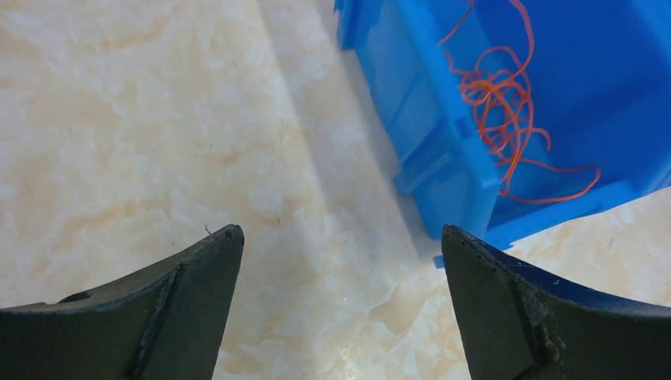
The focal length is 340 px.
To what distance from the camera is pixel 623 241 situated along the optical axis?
11.06 inches

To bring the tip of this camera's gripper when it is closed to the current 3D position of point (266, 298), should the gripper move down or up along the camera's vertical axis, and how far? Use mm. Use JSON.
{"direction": "down", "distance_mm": 56}

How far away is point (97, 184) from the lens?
245 millimetres

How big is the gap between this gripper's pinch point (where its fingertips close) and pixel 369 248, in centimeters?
11.1

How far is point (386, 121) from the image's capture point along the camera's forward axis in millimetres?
272

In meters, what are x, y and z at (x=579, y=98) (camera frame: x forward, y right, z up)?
(0.246, 0.174, 0.067)

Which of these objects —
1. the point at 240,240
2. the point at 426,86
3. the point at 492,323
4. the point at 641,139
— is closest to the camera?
the point at 492,323

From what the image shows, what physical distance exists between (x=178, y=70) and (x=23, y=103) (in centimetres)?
11.3

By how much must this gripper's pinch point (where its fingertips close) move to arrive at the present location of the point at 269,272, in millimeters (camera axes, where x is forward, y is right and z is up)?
(94, -51, -39)

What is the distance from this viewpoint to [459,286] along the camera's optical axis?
125mm

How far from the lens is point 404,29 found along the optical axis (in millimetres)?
180

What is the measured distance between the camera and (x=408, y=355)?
0.239 meters

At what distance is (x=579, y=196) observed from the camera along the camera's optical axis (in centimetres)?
22.4

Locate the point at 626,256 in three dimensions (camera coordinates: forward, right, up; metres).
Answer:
(0.278, 0.235, -0.054)

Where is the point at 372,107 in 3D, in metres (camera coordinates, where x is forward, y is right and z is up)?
(0.286, 0.026, 0.069)

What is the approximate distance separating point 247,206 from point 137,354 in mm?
183

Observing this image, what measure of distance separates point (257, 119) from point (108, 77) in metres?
0.122

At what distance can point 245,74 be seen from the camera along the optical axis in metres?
0.281

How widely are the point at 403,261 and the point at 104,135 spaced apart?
244mm

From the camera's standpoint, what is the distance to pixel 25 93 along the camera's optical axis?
256 millimetres

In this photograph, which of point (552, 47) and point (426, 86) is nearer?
point (426, 86)

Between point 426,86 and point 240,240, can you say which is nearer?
point 240,240

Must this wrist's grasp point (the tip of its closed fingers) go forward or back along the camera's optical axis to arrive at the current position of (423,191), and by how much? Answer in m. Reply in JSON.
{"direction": "forward", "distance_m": 0.084}

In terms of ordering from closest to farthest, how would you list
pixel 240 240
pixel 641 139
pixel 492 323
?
pixel 492 323
pixel 240 240
pixel 641 139

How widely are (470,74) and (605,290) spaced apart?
0.683 ft
